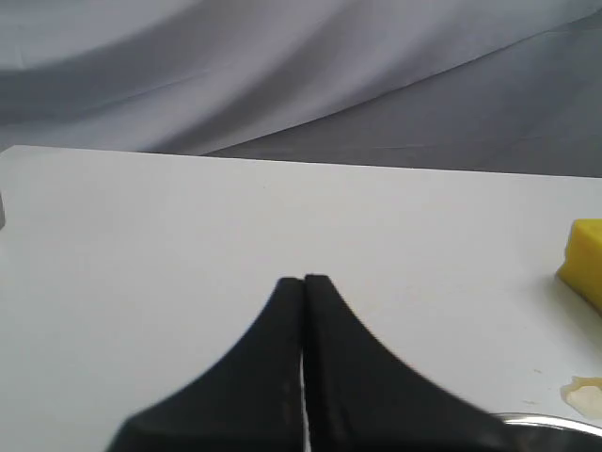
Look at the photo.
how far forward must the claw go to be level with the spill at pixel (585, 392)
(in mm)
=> 166 millimetres or so.
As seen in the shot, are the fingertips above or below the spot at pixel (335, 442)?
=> In the shot, the fingertips are above the spot at pixel (335, 442).
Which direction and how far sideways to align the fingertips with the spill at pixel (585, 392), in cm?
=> 20.4 centimetres to the right or so.
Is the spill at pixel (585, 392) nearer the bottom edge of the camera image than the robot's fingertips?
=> Yes.
